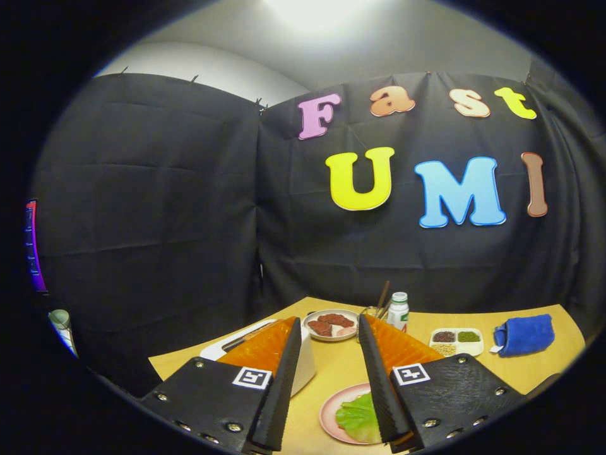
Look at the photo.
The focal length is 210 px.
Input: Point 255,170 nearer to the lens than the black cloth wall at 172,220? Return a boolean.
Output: False
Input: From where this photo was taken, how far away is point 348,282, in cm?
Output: 85 centimeters
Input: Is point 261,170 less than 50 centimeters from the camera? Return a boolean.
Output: False
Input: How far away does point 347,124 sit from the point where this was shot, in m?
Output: 0.89 meters
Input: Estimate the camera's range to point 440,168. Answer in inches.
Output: 25 inches
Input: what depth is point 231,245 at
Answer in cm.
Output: 103 centimeters
